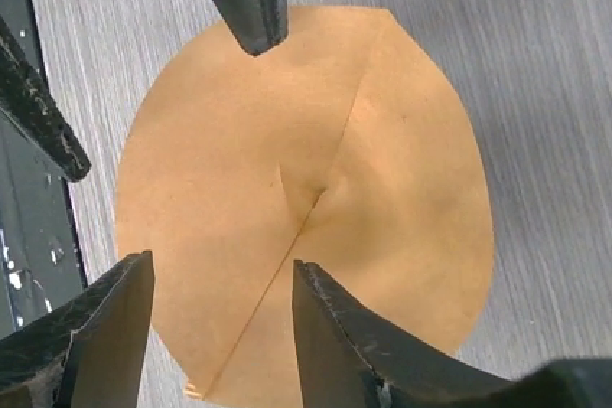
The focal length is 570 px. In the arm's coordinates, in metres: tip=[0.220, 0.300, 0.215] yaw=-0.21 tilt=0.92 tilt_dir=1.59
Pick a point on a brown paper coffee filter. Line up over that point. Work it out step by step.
Brown paper coffee filter: at (325, 150)
Going straight down, the gripper lands at: (257, 259)
Gap right in the picture ≈ 0.020 m
Gap up in the picture ≈ 0.038 m
Picture right, in the arm's axes = (cos(yaw), sin(yaw)) = (cos(-0.21), sin(-0.21)) = (0.978, -0.208)
Picture up, in the arm's axes = (-sin(yaw), cos(yaw)) = (0.208, 0.978)
Move = gap right · picture right + gap up · picture up = 0.020 · (0.978, -0.208) + 0.038 · (0.208, 0.978) = (0.027, 0.033) m
Goal = tip + move = (0.220, 0.300) + (0.027, 0.033) = (0.247, 0.333) m
Distance to move = √(0.027² + 0.033²) = 0.043 m
Lined up before the move (within 0.02 m)? 0.043 ≥ 0.02, so no
